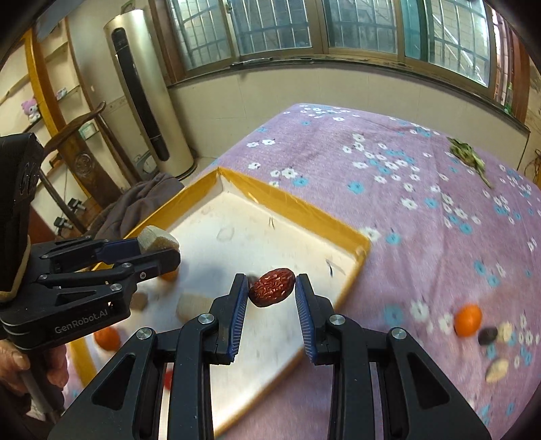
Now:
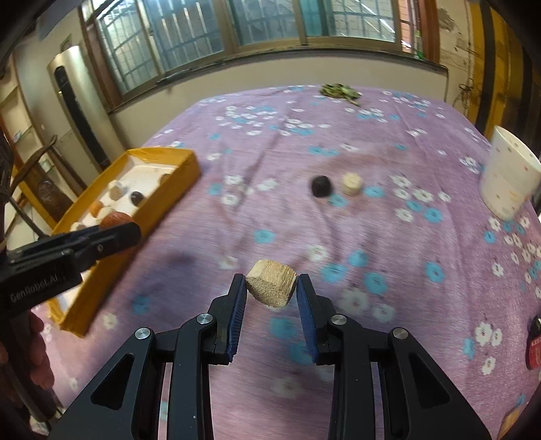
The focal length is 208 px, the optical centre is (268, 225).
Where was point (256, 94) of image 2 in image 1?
[379, 123]
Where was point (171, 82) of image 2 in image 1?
[247, 68]
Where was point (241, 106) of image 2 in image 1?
[370, 138]
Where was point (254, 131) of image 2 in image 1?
[408, 200]
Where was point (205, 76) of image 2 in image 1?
[287, 70]
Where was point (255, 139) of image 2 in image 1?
[415, 219]
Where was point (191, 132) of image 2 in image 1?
[311, 160]
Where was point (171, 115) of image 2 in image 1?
[240, 103]
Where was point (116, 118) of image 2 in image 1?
[176, 94]
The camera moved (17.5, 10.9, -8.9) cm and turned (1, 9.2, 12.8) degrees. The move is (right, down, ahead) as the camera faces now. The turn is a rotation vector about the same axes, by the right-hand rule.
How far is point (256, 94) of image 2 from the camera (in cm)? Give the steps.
Same point in image 1: (379, 123)
Lens distortion: too large to triangulate
Depth ≈ 53.5 cm
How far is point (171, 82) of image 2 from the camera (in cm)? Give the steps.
Same point in image 1: (247, 68)
Lens distortion: too large to triangulate
Depth ≈ 111.9 cm
